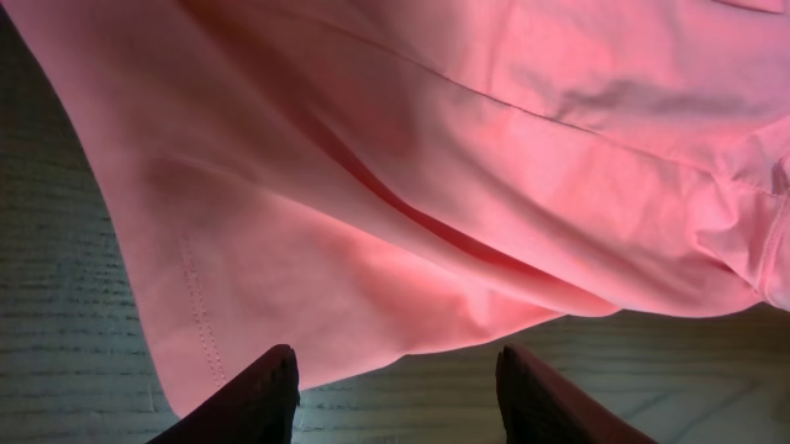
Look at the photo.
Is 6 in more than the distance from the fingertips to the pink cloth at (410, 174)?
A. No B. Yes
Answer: B
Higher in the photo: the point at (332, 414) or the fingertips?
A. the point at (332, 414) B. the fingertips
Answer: B
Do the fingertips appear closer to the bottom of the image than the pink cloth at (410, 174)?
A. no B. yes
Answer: B
